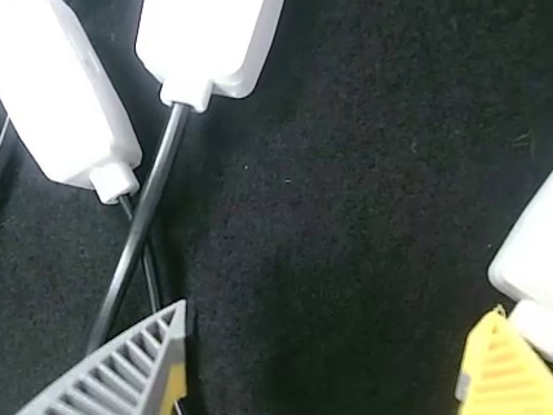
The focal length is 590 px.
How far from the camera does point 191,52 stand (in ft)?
0.460

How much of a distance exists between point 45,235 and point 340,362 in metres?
0.086

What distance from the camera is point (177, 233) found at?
0.499ft

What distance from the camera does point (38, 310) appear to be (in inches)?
6.07

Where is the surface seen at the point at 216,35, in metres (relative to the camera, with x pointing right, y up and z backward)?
(-0.014, 0.041, -0.140)

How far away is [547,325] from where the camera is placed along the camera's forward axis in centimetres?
12.1

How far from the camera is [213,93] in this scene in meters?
0.156

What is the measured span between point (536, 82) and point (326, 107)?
4.8 cm

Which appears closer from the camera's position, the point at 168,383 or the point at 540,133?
the point at 168,383

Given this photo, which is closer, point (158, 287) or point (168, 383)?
point (168, 383)

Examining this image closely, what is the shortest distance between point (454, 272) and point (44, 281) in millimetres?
105

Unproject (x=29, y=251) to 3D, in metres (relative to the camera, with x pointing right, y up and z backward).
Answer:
(-0.069, -0.012, -0.158)

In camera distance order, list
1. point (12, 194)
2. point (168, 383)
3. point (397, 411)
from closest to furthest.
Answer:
point (168, 383) < point (397, 411) < point (12, 194)

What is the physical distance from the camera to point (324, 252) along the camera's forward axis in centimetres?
14.5

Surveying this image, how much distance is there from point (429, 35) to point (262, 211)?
6.0 centimetres

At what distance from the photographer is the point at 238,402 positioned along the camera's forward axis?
0.466ft

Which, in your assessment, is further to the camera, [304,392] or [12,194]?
[12,194]

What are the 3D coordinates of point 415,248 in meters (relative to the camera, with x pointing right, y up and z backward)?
(0.033, -0.010, -0.142)

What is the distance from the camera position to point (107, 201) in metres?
0.144

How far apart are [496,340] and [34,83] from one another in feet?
0.376

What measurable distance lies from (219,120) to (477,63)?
0.212 ft

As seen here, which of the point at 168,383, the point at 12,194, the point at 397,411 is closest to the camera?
the point at 168,383

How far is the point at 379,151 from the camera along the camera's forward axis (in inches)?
5.82
